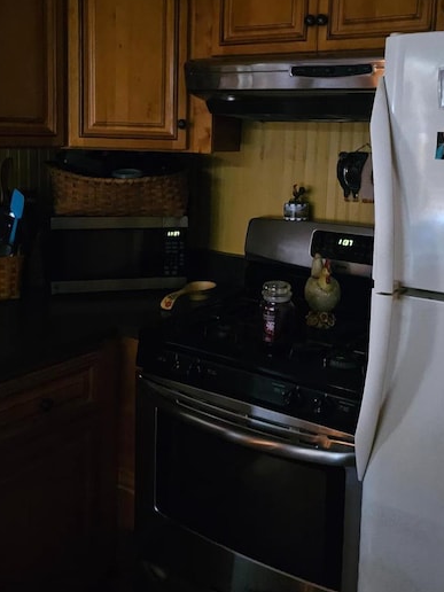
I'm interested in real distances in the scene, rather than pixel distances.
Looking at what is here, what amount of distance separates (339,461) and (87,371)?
74 centimetres

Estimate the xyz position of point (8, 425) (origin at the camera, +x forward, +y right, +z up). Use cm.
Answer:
(170, -52, -31)

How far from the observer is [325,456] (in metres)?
1.58

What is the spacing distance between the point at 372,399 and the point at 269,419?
36 centimetres

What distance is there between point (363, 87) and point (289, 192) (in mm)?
677

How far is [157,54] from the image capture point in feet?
6.77

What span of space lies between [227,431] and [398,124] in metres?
0.88

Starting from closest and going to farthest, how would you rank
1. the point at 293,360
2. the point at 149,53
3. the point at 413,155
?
the point at 413,155
the point at 293,360
the point at 149,53

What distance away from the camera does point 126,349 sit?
1981mm

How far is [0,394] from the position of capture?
1653 millimetres

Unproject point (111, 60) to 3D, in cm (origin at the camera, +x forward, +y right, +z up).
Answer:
(204, -34, 74)

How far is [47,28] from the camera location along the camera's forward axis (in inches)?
77.8

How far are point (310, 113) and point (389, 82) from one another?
726 mm

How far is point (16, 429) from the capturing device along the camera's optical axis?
5.64 feet

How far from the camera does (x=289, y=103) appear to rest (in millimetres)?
1970

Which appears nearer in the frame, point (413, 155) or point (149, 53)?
point (413, 155)

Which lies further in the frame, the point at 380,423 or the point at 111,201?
the point at 111,201

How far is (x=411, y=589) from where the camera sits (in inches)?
56.3

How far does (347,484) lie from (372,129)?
819mm

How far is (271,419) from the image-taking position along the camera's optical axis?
1.66 metres

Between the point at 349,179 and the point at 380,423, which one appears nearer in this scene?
the point at 380,423

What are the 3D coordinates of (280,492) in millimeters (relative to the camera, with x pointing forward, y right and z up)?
(1714, 146, -482)

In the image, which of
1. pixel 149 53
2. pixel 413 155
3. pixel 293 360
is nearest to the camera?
pixel 413 155
